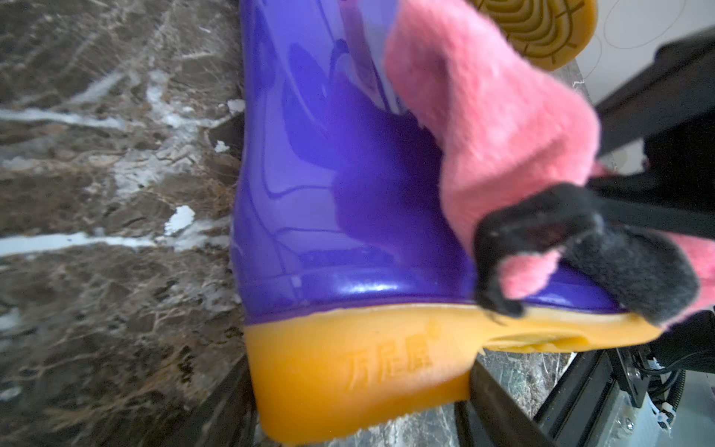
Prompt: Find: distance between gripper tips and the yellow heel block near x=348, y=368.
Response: 3.2 cm.

